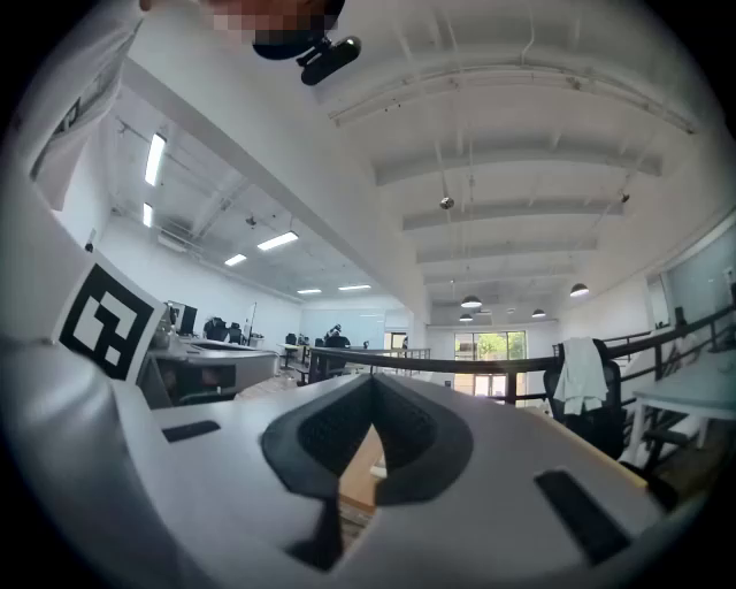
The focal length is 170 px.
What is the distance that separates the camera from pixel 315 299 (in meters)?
6.769

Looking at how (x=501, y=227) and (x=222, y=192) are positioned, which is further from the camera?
(x=501, y=227)

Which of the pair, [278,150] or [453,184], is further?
[453,184]

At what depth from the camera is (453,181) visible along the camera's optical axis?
2.442 metres

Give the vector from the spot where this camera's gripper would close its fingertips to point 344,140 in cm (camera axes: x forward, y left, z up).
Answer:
(172.7, 34.0, 199.9)

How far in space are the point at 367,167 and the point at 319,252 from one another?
3073 mm

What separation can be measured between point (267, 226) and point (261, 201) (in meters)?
0.871

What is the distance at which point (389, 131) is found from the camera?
1.821 meters

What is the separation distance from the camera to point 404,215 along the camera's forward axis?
350.4 centimetres

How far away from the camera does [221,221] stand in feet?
11.708

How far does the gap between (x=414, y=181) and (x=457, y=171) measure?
0.710 meters

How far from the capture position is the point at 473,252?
13.635ft

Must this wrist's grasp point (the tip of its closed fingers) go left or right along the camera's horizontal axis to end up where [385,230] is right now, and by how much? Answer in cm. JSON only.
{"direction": "right", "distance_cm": 27.0}

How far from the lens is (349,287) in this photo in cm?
591.4

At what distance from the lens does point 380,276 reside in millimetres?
2781

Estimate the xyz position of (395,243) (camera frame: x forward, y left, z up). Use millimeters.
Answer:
(3396, -483, 940)

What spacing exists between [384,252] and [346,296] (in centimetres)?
383.6

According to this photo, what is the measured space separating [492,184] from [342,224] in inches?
105.20

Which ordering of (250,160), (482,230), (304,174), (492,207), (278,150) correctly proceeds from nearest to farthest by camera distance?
1. (250,160)
2. (278,150)
3. (304,174)
4. (492,207)
5. (482,230)

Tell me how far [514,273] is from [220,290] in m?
9.536

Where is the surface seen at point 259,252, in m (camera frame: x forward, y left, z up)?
(5.026, 3.653, 1.225)

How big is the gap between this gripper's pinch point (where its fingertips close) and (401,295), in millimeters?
3693

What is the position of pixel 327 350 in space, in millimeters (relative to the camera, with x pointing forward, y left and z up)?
(1437, 382, -527)

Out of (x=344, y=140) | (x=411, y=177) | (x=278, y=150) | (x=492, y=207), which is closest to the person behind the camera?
(x=278, y=150)

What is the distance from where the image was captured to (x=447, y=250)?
4491mm
